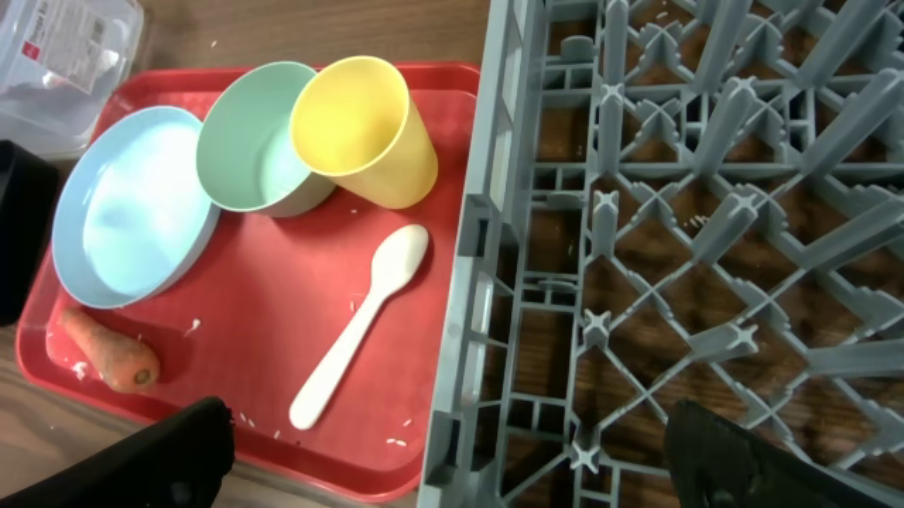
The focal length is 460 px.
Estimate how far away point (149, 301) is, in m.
0.383
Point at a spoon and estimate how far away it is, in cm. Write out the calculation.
Pixel: (359, 325)
Edges: (290, 420), (419, 226)
Size in the image = sqrt((419 - 290)**2 + (420 - 226)**2) = 233 px
Real size ~ 15.8 cm
Depth = focal length * real size / size in the image = 460 * 15.8 / 233 = 31.2 cm
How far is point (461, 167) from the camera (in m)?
0.324
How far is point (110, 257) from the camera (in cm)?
40.8
